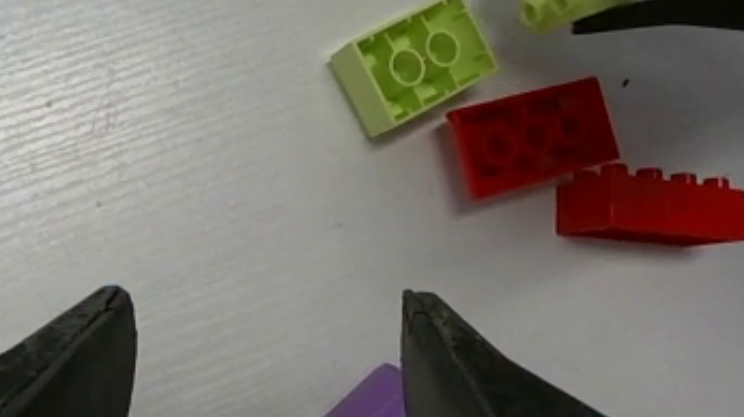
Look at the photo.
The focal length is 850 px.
For the red studded plastic brick at (523,140) versus the lime green brick at (420,61) in the camera frame, the vertical direction is down.
Horizontal direction the lime green brick at (420,61) must be moved in the image to align with the gripper: left.
Side of the red studded plastic brick at (523,140) the gripper is on (as seen in the image): left
